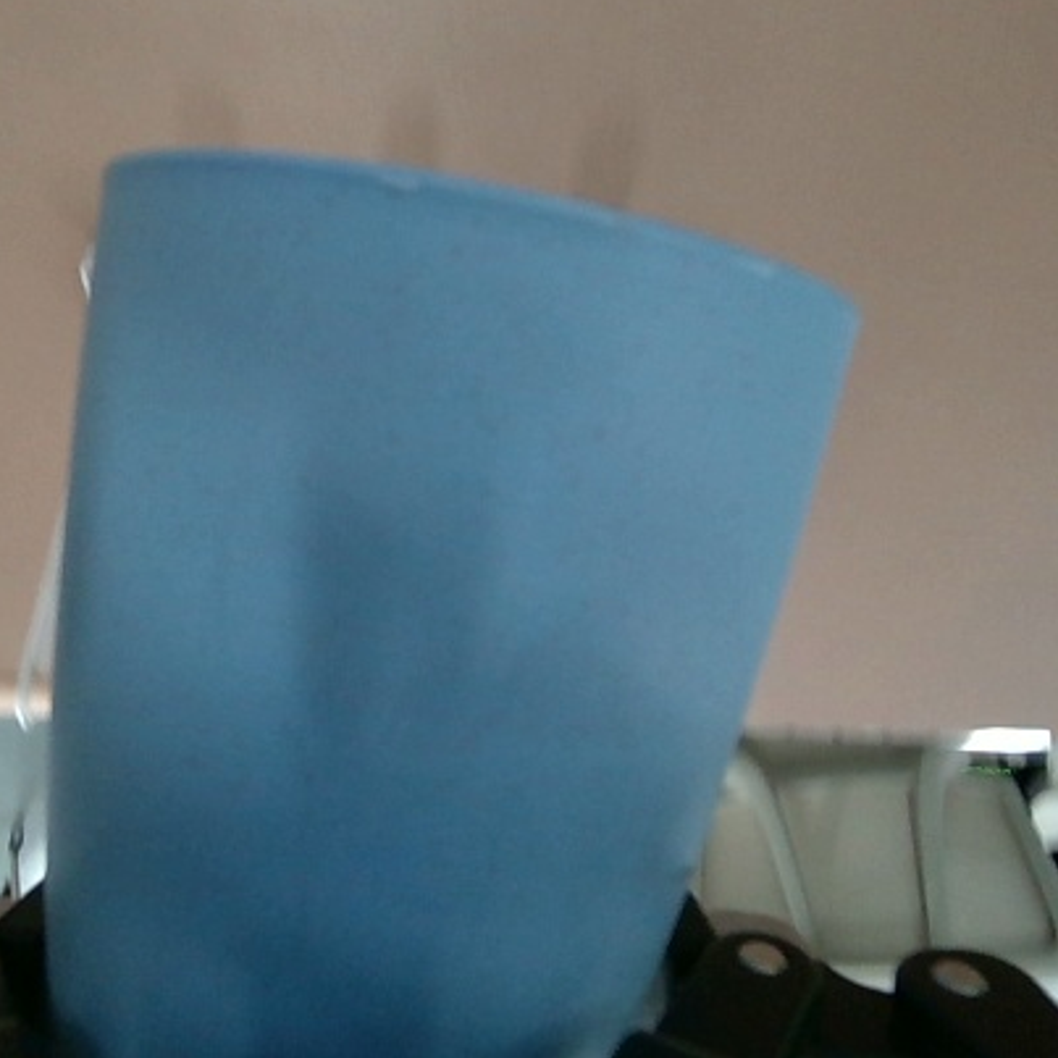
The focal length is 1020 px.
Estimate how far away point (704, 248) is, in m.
0.076
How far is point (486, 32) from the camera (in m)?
0.333
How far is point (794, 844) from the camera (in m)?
1.261
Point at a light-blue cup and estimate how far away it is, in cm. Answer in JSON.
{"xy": [447, 458], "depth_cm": 7.7}
